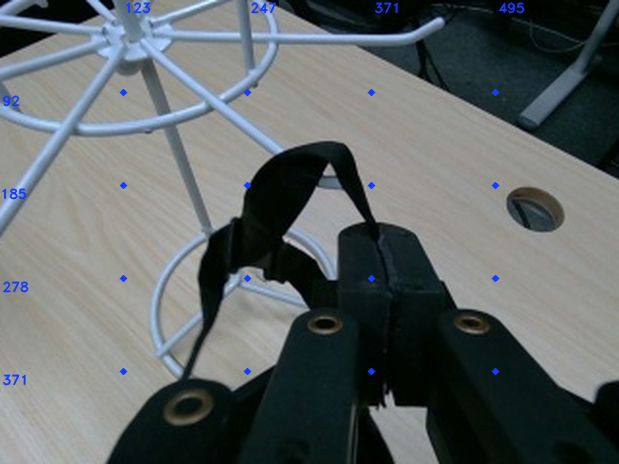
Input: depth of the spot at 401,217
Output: 35.3 centimetres
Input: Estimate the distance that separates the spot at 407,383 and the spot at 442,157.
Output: 34.2 centimetres
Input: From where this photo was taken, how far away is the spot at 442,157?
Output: 39.0 centimetres
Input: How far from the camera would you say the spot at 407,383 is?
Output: 8.0 centimetres
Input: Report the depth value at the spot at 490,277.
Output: 31.8 centimetres
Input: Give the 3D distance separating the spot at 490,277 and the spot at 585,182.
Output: 14.7 centimetres
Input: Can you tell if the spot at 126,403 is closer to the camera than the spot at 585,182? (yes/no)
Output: yes
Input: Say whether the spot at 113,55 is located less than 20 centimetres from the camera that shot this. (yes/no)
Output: yes
